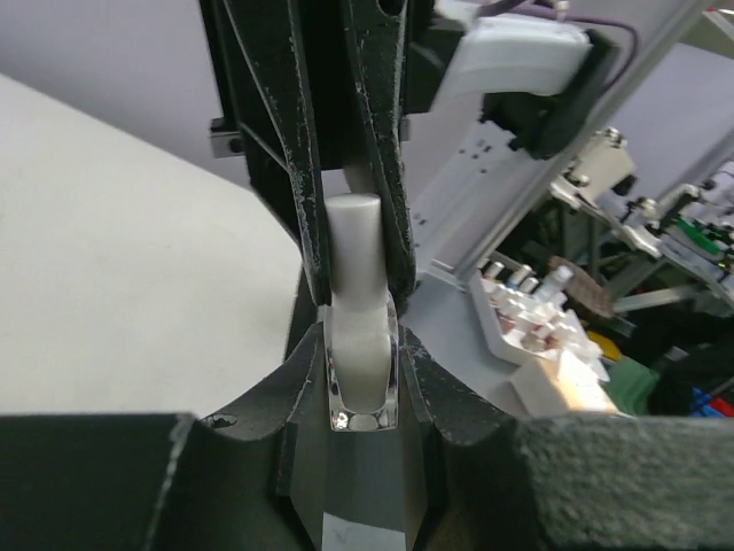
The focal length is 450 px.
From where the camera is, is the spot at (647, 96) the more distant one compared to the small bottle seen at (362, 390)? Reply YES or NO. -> YES
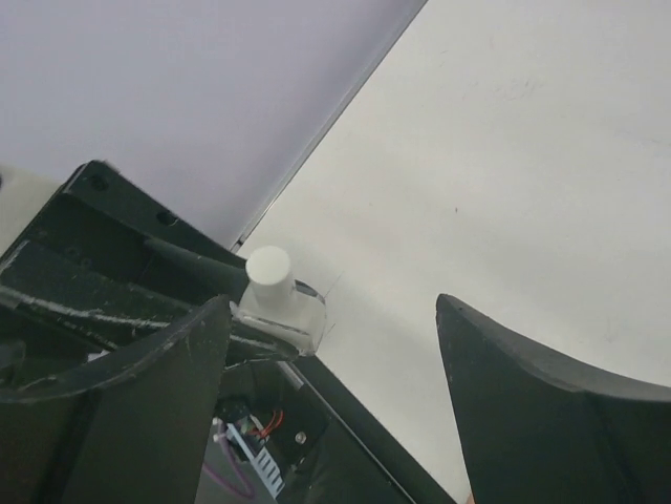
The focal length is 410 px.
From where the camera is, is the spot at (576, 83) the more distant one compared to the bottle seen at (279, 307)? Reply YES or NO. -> YES
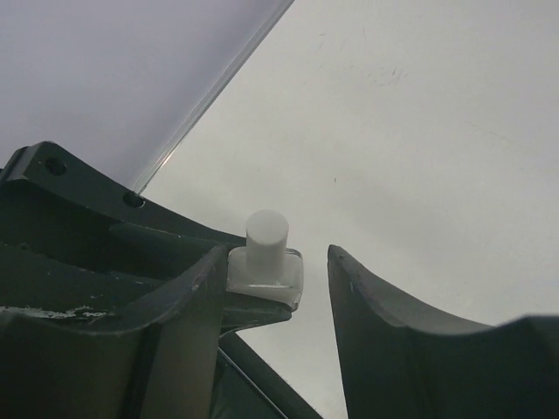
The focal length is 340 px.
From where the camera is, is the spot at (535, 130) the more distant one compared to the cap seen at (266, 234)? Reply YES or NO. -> YES
